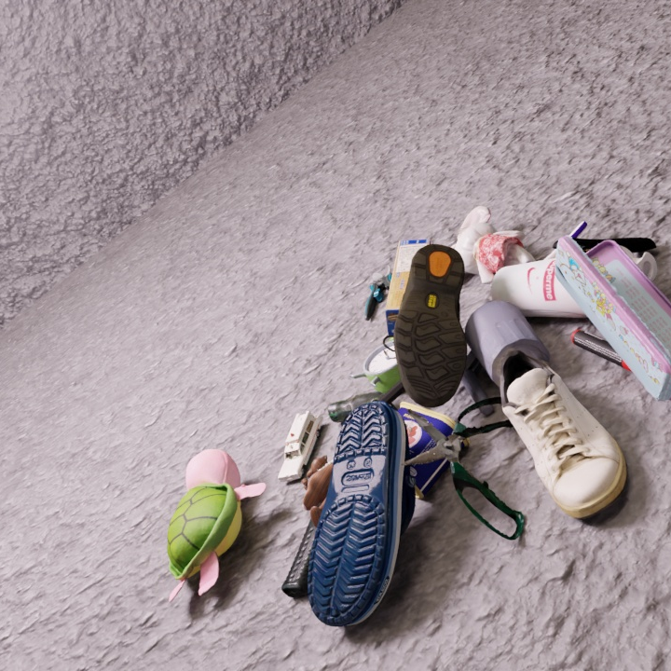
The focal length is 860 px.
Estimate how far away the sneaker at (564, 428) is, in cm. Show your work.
Edges: (524, 357), (615, 500)
Physical size across the line of sight: about 18.4 cm
Size in pixels = sqrt((615 - 524)^2 + (500 - 357)^2) = 169 px
Distance = focal length * physical size / size in pixels = 860 * 18.4 / 169 = 93.6 cm
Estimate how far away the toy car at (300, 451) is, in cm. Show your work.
Edges: (310, 411), (284, 483)
Physical size across the line of sight: about 10.8 cm
Size in pixels = sqrt((310 - 284)^2 + (483 - 411)^2) = 77 px
Distance = focal length * physical size / size in pixels = 860 * 10.8 / 77 = 120.6 cm
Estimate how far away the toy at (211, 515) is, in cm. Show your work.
Edges: (238, 469), (168, 599)
Physical size across the line of sight: about 20.0 cm
Size in pixels = sqrt((238 - 168)^2 + (599 - 469)^2) = 148 px
Distance = focal length * physical size / size in pixels = 860 * 20.0 / 148 = 116.2 cm
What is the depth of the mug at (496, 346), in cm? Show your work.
Edges: (492, 301), (503, 402)
Physical size across the line of sight: about 13.2 cm
Size in pixels = sqrt((503 - 492)^2 + (402 - 301)^2) = 102 px
Distance = focal length * physical size / size in pixels = 860 * 13.2 / 102 = 111.3 cm
